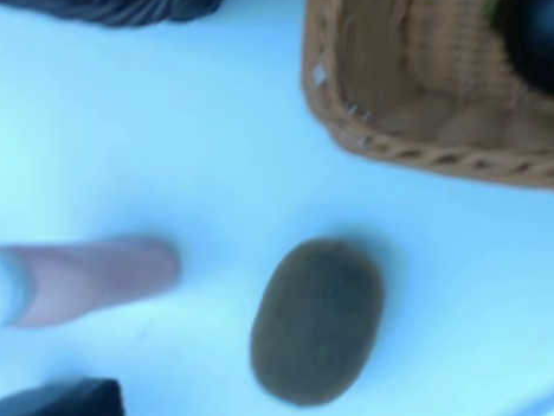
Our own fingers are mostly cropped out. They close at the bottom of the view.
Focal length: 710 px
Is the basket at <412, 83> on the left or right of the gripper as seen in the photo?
Right, judging by the image.
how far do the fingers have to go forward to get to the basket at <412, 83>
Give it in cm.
Around 23.0 cm forward.
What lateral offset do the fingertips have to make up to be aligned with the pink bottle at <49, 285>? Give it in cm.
11.5 cm to the left or so.
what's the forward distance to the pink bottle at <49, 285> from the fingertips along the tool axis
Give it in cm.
Approx. 11.9 cm.
